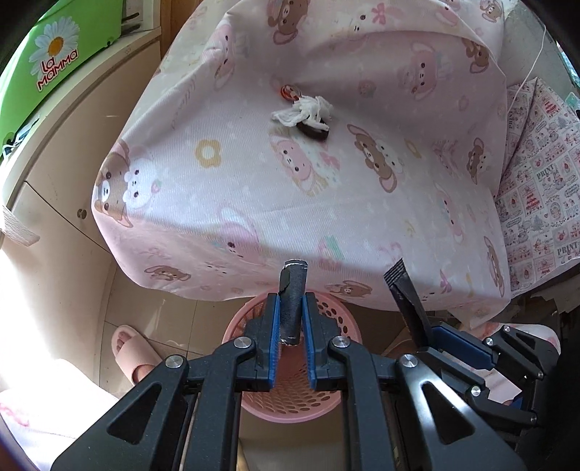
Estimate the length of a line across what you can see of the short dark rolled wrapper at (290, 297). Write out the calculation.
Real size ~ 5.1 cm
Endpoints: (286, 344), (295, 259)
Apparent size = sqrt((295 - 286)**2 + (344 - 259)**2) = 85 px
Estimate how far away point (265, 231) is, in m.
0.162
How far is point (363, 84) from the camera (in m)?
0.212
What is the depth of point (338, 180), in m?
0.198
